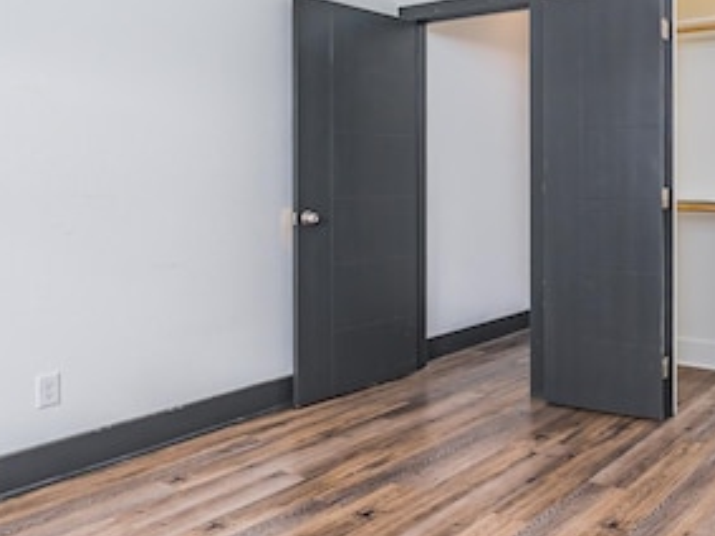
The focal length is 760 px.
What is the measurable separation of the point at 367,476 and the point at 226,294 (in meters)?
1.22

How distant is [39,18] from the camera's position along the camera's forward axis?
126 inches

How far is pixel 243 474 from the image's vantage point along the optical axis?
10.8 feet

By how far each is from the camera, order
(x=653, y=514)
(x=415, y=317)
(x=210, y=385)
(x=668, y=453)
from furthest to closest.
(x=415, y=317) > (x=210, y=385) > (x=668, y=453) > (x=653, y=514)

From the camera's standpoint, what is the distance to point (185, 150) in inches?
145

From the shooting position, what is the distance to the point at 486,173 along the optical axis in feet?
17.2

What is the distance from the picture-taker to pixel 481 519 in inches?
105

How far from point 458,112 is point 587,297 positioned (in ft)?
5.87

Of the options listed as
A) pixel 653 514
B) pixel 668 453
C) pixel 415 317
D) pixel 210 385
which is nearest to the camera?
pixel 653 514

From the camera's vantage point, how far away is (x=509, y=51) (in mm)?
5305

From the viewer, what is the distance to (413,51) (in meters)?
4.53

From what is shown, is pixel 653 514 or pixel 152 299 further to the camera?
pixel 152 299

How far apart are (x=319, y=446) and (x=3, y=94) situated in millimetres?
1866

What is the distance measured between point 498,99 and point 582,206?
1811mm

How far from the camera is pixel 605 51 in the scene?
3517mm

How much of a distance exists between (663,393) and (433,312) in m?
1.78

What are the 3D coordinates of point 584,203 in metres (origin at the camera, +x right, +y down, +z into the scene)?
(1.15, -0.32, 3.70)

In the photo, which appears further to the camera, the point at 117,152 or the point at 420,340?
the point at 420,340

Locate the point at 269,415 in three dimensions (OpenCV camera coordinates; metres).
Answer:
(-0.39, 0.72, 4.06)

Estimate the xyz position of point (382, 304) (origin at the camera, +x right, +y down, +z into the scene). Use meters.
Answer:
(0.17, 0.20, 4.45)

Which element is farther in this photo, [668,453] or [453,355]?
[453,355]

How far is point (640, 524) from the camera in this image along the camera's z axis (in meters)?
2.50

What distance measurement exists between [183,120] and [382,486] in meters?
1.84
